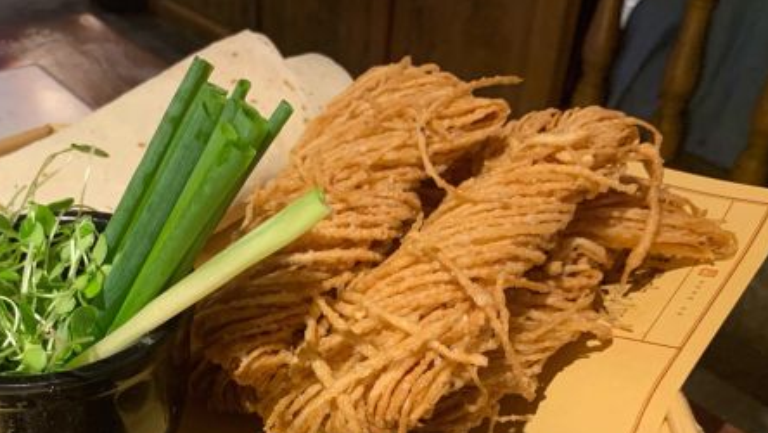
> What's the spatial distance between the fried noodle bundle seen at <440, 258> and the flatbread seen at <147, 111> in centimetres?
Looks like 17.0 cm.
> At what distance from the camera does the fried noodle bundle seen at <440, 258> appear in centimetres?
Close to 38.7 cm.
> Distance from camera to the flatbread seen at <147, 111> minus distance to the black cup with greens seen at <21, 395>: what is it in centimetres?
My estimate is 16.5 cm.
> Estimate depth: point <379, 284>. [centimetres]
Point <379, 284> sits about 38.9 cm away.
> Is point <315, 418> nearer than 60 cm to the camera or not?
yes
> I want to know how far point <381, 206> is from the camera. [centimetres]
Its depth is about 40.9 cm.
> At what distance from the camera does point <561, 371> appear in centimetres?
Approximately 43.4 cm.
